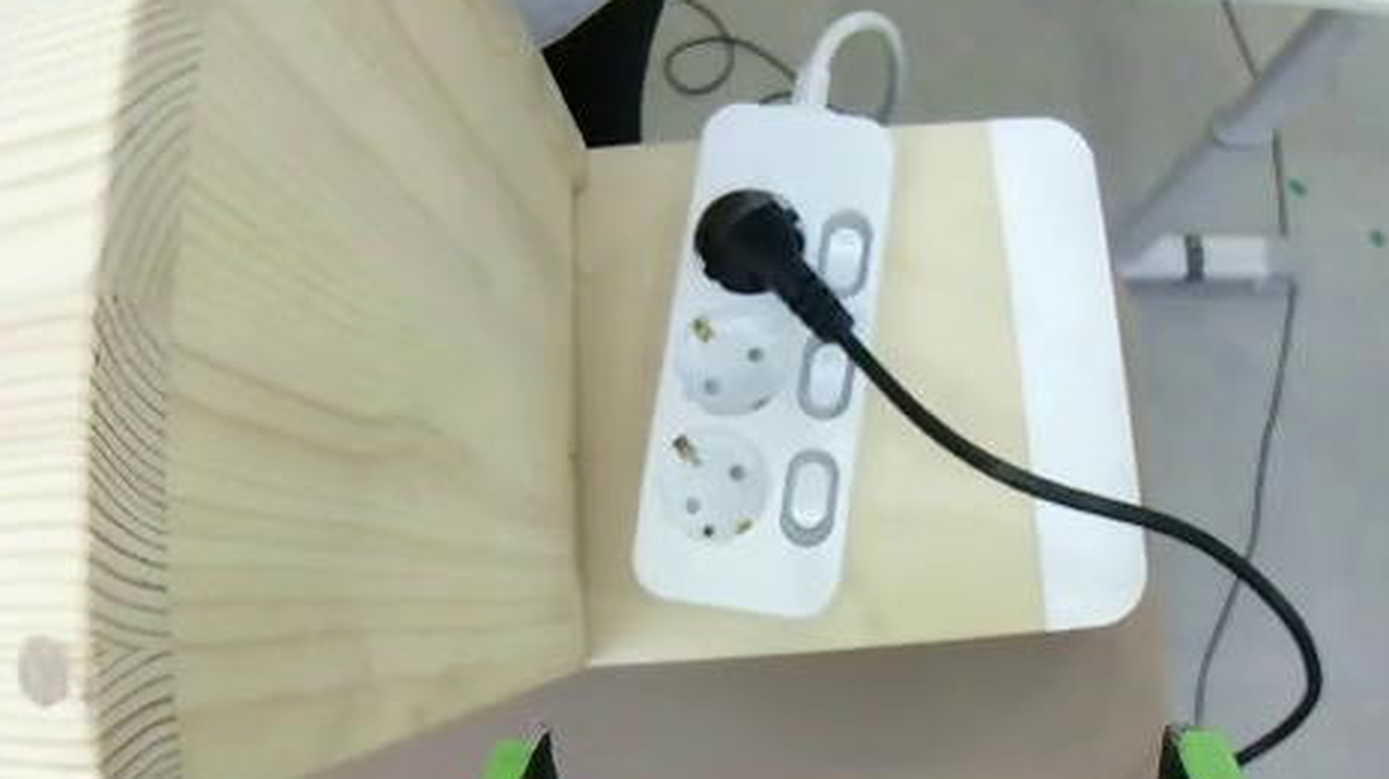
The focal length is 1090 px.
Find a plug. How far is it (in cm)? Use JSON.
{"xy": [748, 237], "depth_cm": 34.5}
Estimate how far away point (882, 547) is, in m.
0.39
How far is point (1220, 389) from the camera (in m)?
1.37
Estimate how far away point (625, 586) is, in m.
0.39
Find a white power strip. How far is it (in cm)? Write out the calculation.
Location: (748, 485)
Opposite edges: (731, 607), (798, 107)
Size in pixels = sqrt((798 - 731)**2 + (607 - 107)**2) = 504 px
Actual size ~ 17.7 cm
Distance = focal length * actual size / size in pixels = 1090 * 17.7 / 504 = 38.3 cm
